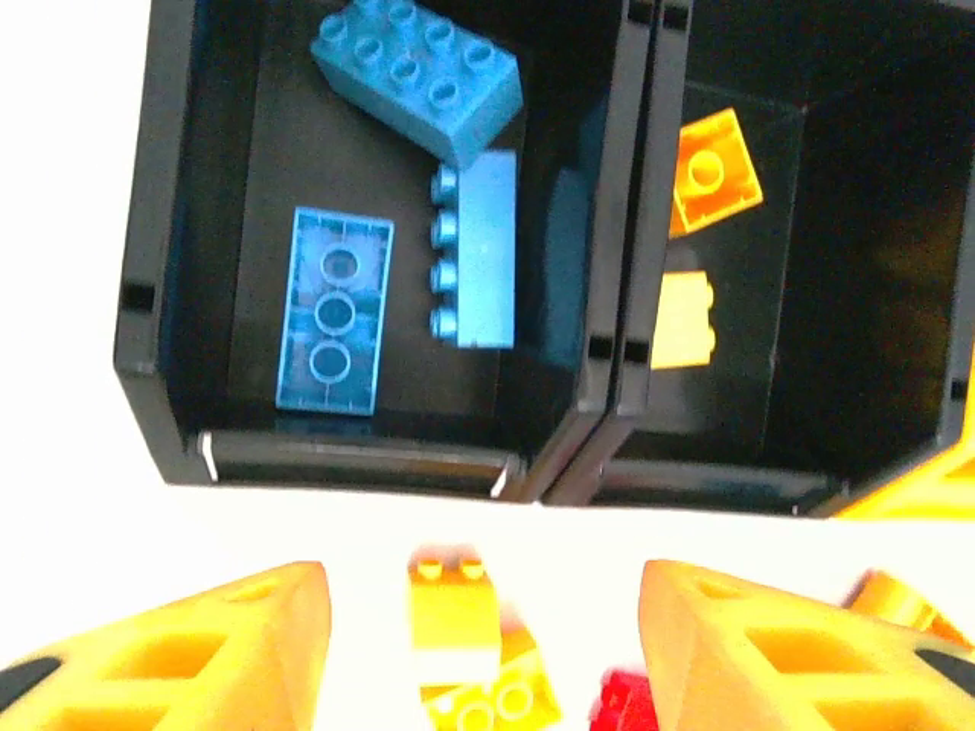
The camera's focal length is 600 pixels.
Q: If the aim is to nudge the small blue brick located at [473, 232] so it ends up nearer the yellow lego located at [716, 181], should the gripper contact the small blue brick located at [473, 232] on its right or left side from the camera's perspective? Answer in JSON.
A: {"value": "left"}
Q: From the camera's own point of view, is the yellow lego located at [716, 181] toward its left or right? Answer in JSON.
A: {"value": "right"}
Q: If the black bin located at [831, 389] were knocked straight sideways toward the closer of the photo's left and right edges, which edge would it head for, right or left? Answer in JSON.
A: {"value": "right"}
